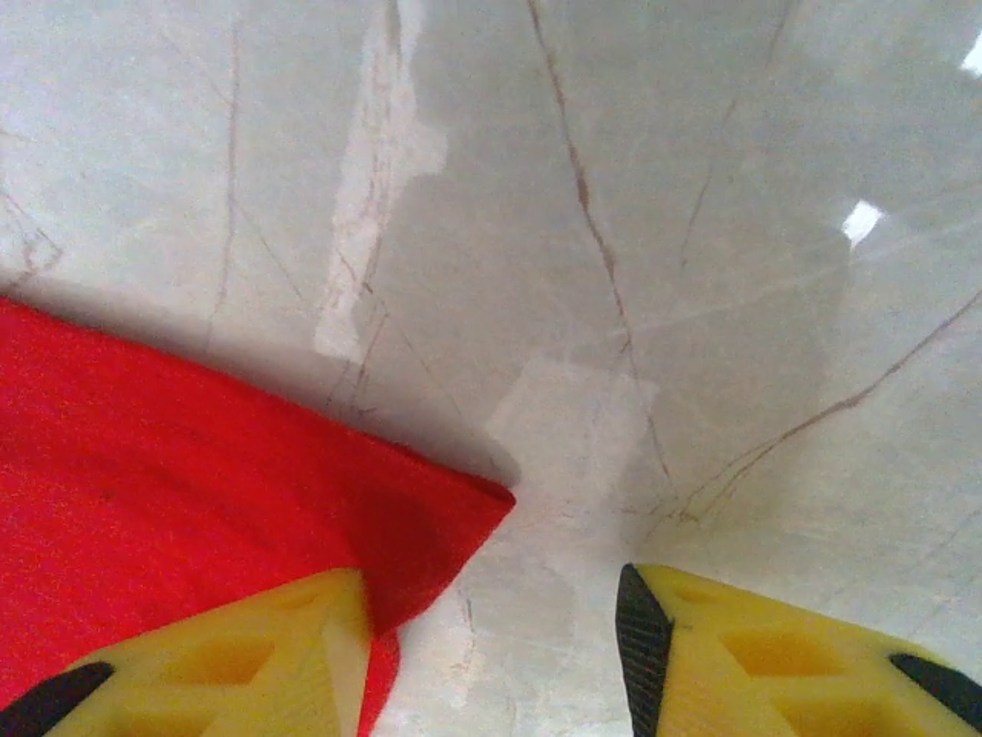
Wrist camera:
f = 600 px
What's the sideways correction so the jaws line up with the red cloth near (169, 492) in cm? Leave out the unit. Use signs: + is left. +5.5
Along the gripper frame's vertical axis, how far is the red cloth near (169, 492) from where the gripper points in cm? Leave out the unit. Positive means up. +0.9
From this vantage point, how far off is the red cloth near (169, 492) in cm? Leave out the unit. 10.2
